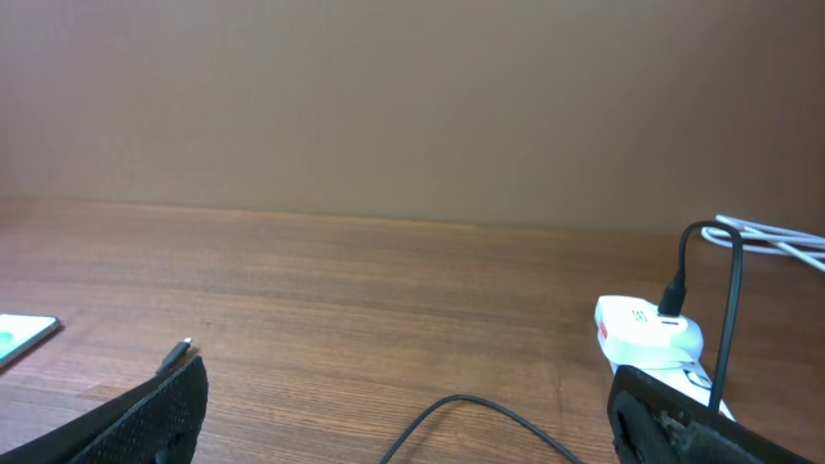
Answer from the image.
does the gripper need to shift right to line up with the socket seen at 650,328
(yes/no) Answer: Yes
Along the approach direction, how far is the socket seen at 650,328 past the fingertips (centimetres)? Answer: 18.5 centimetres
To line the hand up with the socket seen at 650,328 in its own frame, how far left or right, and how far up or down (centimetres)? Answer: 18.2 centimetres to the right, 12.6 centimetres down
